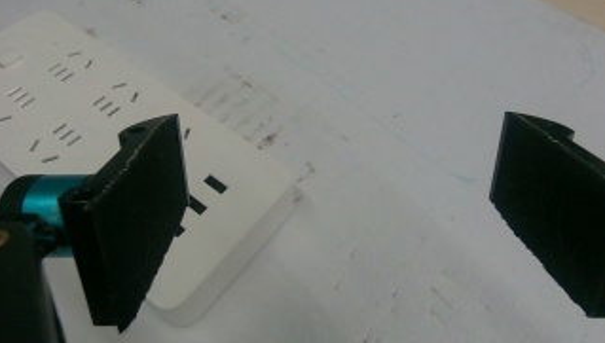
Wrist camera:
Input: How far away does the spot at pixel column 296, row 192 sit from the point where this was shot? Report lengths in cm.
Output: Approximately 23 cm.
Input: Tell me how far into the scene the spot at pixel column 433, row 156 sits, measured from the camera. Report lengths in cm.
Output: Approximately 25 cm.
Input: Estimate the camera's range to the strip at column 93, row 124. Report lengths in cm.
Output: Approximately 22 cm.
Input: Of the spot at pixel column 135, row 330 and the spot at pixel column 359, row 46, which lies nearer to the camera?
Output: The spot at pixel column 135, row 330.
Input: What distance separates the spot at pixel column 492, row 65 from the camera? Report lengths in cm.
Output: Approximately 29 cm.
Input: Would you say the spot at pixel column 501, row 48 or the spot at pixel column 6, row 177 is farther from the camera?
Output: The spot at pixel column 501, row 48.
